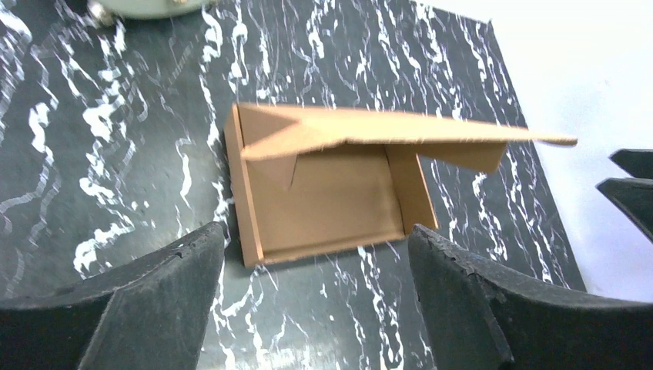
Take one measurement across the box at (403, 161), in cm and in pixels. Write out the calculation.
Physical size ≈ 34.3 cm
Edge pixels: (231, 187), (570, 137)
Size in pixels = √((570 - 231)² + (187 - 137)²) = 343 px
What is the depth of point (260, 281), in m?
0.40
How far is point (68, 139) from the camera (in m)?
0.35
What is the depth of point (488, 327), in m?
0.08
